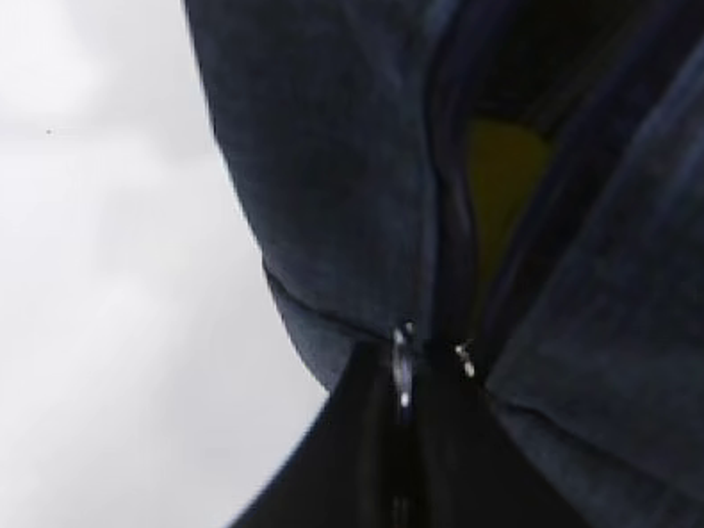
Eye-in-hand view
checking depth order, pixel (278, 498) or pixel (387, 371) nearer the camera?
a. pixel (278, 498) b. pixel (387, 371)
a
Depth-wise, which is further back, pixel (225, 521) or pixel (448, 521)?
a. pixel (448, 521) b. pixel (225, 521)
b
Find which of pixel (319, 464) and pixel (138, 223) lies farther from the camera.
a. pixel (319, 464) b. pixel (138, 223)
b
